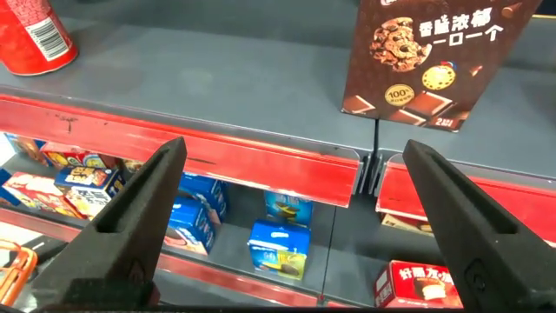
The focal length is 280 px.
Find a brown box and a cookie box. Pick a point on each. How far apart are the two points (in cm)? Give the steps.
Brown box: pixel (433, 44), depth ≈ 17.1 cm
Cookie box: pixel (279, 240), depth ≈ 47.8 cm
Gap in the image plane ≈ 22.9 cm
Depth gap = 47.8 − 17.1 = 30.7 cm
Total distance = √(gap in the image plane² + depth gap²) = √(22.9² + 30.7²) = 38.3 cm
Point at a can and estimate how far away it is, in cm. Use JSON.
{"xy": [37, 46], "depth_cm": 27.4}
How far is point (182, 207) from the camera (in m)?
0.515
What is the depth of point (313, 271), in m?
0.568
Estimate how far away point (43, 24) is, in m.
0.271
